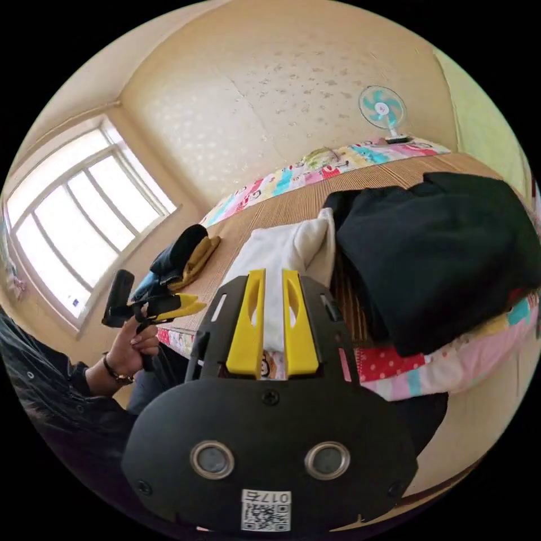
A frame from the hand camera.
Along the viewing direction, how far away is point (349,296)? The estimated depth of point (349,296) from the camera is 30.5 centimeters.
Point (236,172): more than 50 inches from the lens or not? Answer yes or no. Yes.
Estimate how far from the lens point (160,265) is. Point (160,265) is at a depth of 68.4 centimeters.
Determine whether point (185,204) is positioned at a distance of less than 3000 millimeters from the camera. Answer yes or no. Yes.
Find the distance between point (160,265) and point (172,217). In the real scene, point (160,265) and point (172,217) are separated by 142.6 centimeters, point to point.
